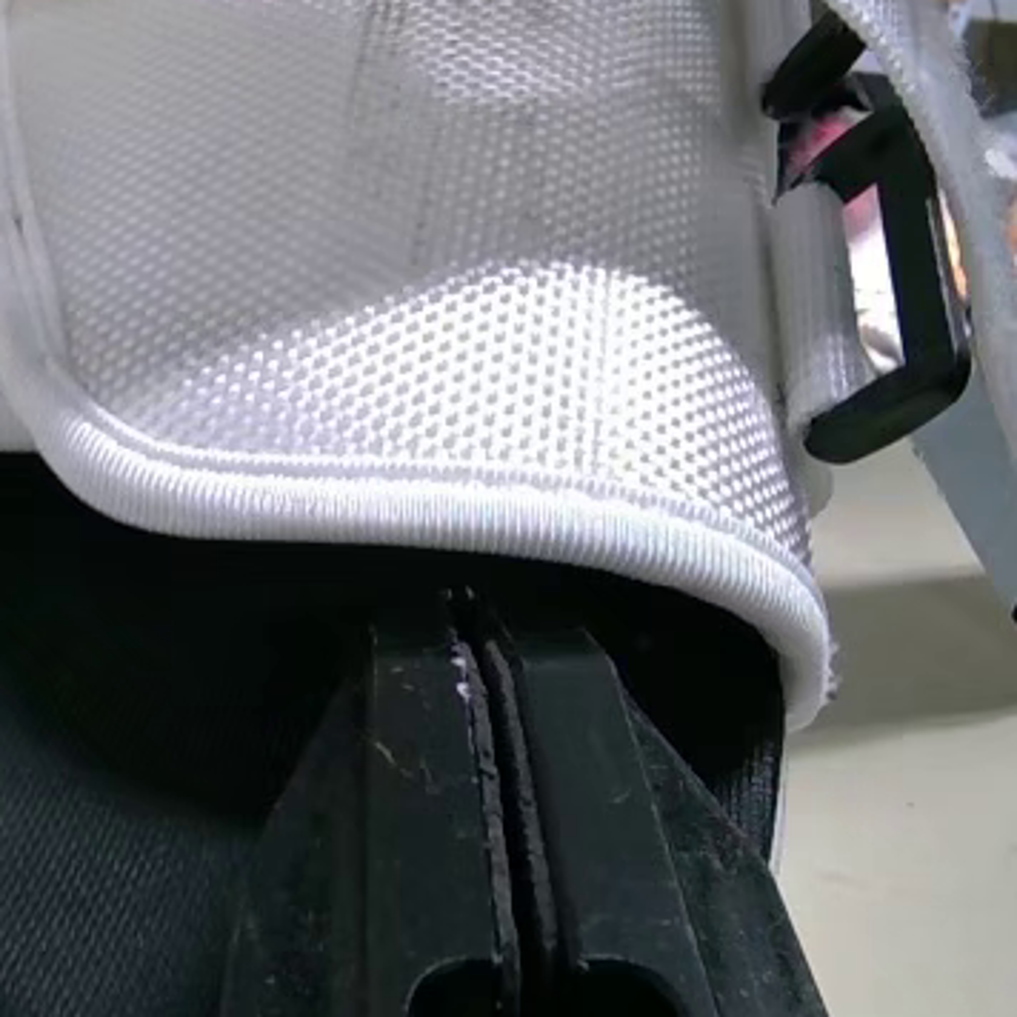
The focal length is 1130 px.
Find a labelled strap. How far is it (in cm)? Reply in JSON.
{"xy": [815, 295], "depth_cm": 9.7}
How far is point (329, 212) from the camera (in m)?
0.089
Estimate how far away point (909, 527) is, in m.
0.158
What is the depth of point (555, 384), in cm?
8.3
